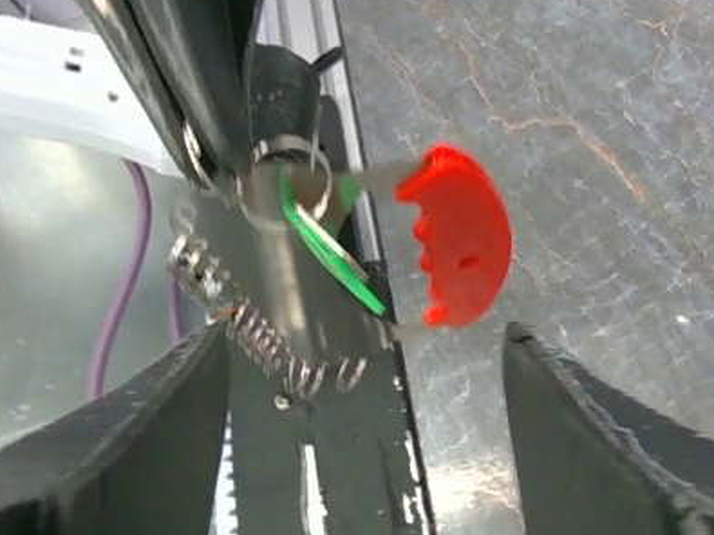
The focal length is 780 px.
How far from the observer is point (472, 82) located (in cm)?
55.2

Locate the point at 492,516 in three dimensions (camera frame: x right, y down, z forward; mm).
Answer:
(73, 134, 421)

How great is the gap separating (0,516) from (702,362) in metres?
0.41

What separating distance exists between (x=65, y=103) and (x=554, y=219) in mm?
289

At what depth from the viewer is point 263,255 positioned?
187mm

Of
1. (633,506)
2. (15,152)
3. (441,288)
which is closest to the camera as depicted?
(633,506)

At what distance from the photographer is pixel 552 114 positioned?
516 millimetres

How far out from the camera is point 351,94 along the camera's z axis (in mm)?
587

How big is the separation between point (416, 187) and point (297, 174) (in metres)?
0.04

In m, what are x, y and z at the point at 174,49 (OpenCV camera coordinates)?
(-0.037, -0.045, 0.160)

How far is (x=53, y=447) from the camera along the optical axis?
0.09m

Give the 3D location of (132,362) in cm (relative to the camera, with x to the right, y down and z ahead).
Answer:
(-15.5, 6.6, 54.8)

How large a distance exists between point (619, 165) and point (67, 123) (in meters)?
0.32

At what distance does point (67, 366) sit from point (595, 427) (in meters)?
0.53

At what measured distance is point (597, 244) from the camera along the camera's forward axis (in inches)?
18.34

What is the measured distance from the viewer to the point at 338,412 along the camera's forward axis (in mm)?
475

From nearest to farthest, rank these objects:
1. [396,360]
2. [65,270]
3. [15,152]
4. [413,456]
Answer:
[413,456], [396,360], [65,270], [15,152]

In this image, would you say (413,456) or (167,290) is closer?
(413,456)

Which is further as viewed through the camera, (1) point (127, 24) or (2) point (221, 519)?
(2) point (221, 519)

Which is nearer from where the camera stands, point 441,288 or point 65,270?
point 441,288

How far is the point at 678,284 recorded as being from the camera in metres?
0.44

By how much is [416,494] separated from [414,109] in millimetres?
270

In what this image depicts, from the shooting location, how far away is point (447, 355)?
0.47 metres
